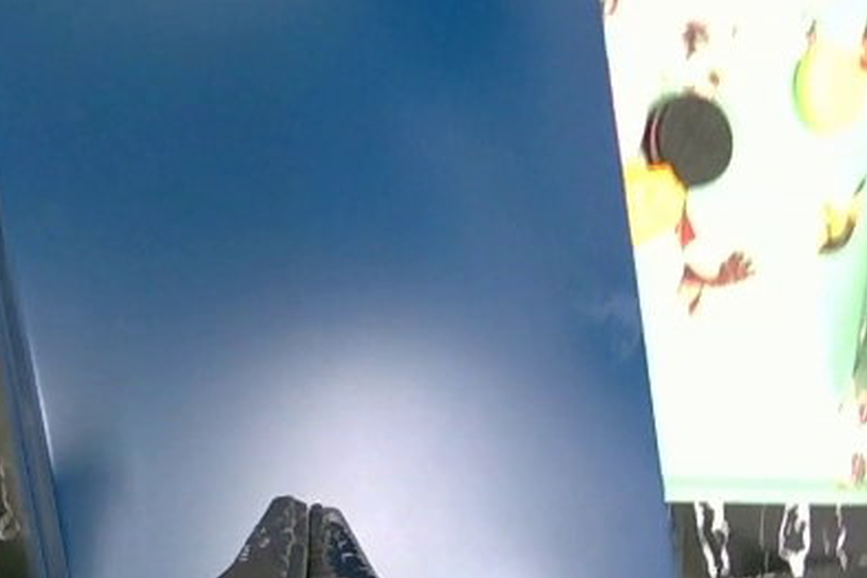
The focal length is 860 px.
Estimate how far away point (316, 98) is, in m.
0.244
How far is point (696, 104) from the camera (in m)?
0.398
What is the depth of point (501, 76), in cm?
27.0
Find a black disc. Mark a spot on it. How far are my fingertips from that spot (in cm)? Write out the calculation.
Where the fingertips would meet: pixel (314, 523), depth ≈ 14.9 cm
Black disc: pixel (687, 129), depth ≈ 39.6 cm
Forward = object depth − fingertip depth = 39.6 − 14.9 = 24.7 cm
Right of the fingertips ≈ 16.9 cm
Down from the fingertips ≈ -15.0 cm
Total distance = √(forward² + right² + down²) = √(24.7² + 16.9² + (-15.0)²) = 33.5 cm
